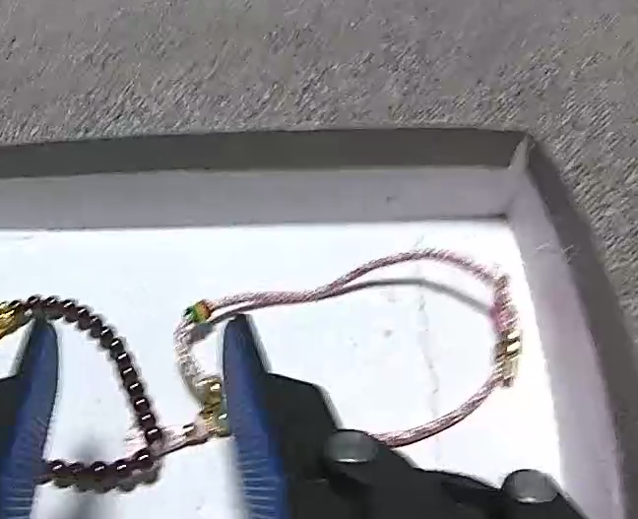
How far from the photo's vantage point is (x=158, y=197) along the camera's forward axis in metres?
0.189

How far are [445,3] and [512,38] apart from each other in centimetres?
5.3

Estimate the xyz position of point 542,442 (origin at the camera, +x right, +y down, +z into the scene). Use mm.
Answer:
(60, 47, 146)

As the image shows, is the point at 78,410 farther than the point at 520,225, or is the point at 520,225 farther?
the point at 520,225

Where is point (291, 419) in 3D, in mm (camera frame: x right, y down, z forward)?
(-3, 25, 93)

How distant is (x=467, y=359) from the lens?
163mm

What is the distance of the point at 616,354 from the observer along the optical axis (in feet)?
0.428

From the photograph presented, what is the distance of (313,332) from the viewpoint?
0.170 m

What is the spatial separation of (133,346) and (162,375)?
0.56 inches

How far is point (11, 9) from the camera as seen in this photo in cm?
34.3

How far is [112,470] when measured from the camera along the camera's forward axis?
0.453ft

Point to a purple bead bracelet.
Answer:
(112, 389)

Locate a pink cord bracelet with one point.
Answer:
(397, 331)

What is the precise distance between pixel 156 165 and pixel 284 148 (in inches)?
1.60

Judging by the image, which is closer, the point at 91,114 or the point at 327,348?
the point at 327,348

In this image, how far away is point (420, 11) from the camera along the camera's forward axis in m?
0.321

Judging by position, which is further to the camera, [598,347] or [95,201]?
[95,201]

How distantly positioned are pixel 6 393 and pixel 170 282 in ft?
0.324

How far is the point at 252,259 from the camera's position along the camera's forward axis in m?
0.188
